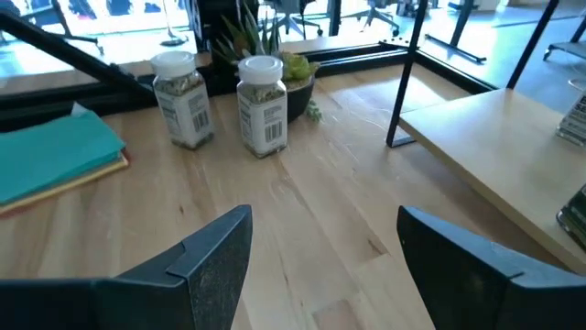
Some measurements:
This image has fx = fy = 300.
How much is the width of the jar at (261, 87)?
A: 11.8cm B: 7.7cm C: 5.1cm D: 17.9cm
C
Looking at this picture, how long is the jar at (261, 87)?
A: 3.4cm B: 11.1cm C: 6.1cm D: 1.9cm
B
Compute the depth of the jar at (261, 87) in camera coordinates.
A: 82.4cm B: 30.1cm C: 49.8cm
B
